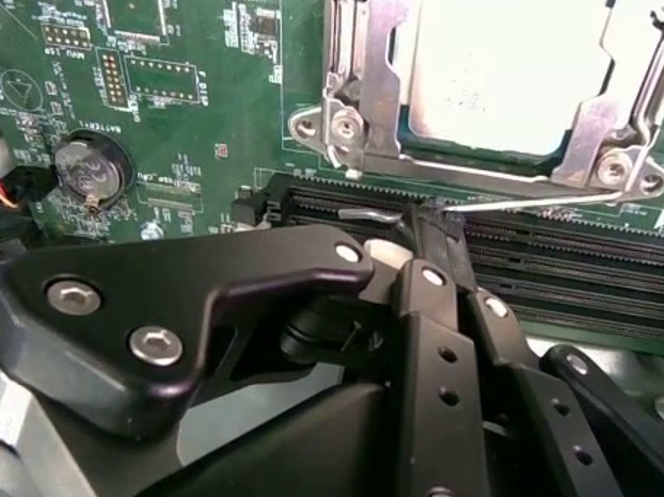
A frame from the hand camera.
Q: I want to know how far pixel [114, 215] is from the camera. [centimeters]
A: 19.8
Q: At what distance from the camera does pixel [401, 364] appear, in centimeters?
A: 8.9
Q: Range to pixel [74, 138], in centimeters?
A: 17.7
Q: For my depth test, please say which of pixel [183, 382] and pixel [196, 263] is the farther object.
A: pixel [196, 263]
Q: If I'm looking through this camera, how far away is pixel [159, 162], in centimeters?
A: 18.0
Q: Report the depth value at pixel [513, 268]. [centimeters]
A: 17.2
